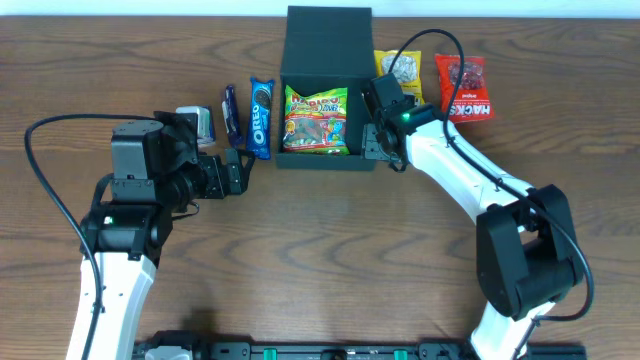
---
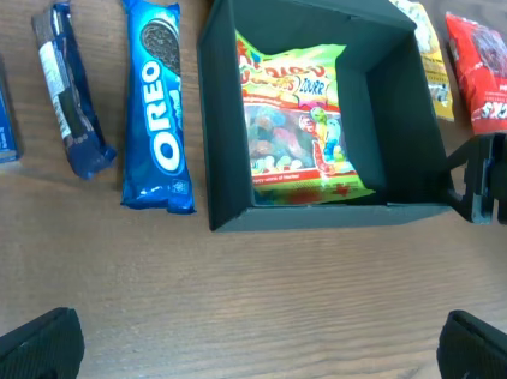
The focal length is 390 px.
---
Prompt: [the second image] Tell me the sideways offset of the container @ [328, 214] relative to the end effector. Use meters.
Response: 0.054m right.

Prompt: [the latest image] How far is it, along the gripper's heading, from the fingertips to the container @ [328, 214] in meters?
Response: 0.187m.

